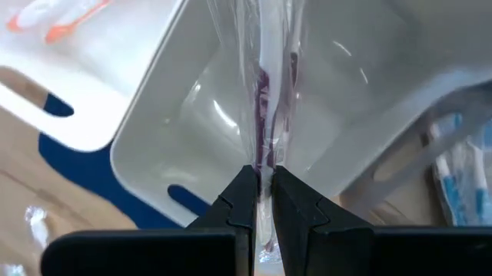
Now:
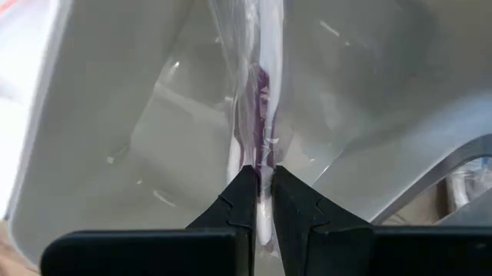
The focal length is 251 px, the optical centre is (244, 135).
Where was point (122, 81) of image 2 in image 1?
[194, 57]
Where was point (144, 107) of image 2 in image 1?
[196, 84]
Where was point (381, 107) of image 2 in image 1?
[375, 93]
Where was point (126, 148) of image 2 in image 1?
[178, 115]
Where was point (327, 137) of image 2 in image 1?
[334, 115]
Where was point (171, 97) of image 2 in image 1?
[218, 78]
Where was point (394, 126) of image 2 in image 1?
[383, 105]
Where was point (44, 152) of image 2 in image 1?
[149, 95]
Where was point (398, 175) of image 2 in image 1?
[383, 134]
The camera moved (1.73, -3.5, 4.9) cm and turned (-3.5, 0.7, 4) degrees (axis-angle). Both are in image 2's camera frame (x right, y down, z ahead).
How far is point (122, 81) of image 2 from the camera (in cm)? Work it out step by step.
Same point in image 1: (194, 57)
Lens distortion: small
Corrected for the turn = (194, 57) rotated by (3.5, -0.7, -4) degrees = (184, 44)
Disparity in x = 184 - 122 = 62 px
Pixels from centre = 184 - 244 = -60 px
Depth = (focal length * move right - pixels from centre * move ahead) / disparity = (251 * 1.73 - (-60) * 4.9) / 62 = (434.23 - (-294)) / 62 = 728.23 / 62 = 11.7 cm
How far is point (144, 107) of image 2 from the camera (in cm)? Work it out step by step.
Same point in image 1: (196, 84)
Lens distortion: small
Corrected for the turn = (196, 84) rotated by (3.5, -0.7, -4) degrees = (188, 71)
Disparity in x = 188 - 144 = 44 px
Pixels from centre = 188 - 244 = -56 px
Depth = (focal length * move right - pixels from centre * move ahead) / disparity = (251 * 1.73 - (-56) * 4.9) / 44 = (434.23 - (-274.4)) / 44 = 708.63 / 44 = 16.1 cm
